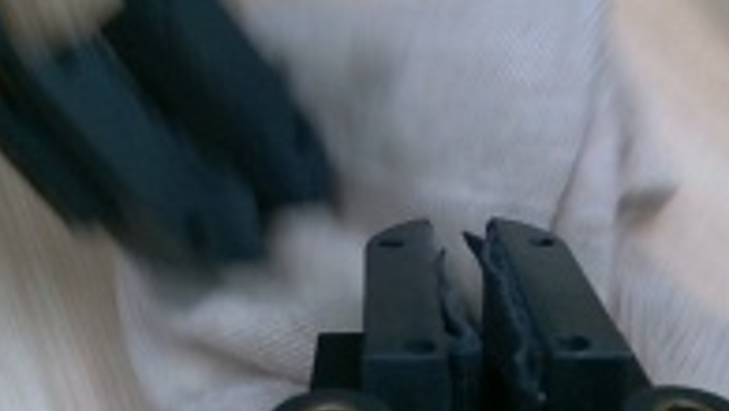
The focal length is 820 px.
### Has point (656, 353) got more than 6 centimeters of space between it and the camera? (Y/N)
Y

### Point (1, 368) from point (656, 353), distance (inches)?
3.9 inches

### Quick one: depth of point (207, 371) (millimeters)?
106 millimeters

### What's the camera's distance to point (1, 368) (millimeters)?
128 millimeters

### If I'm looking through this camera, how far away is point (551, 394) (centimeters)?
6.8 centimeters

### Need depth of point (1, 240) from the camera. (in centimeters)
13.8 centimeters

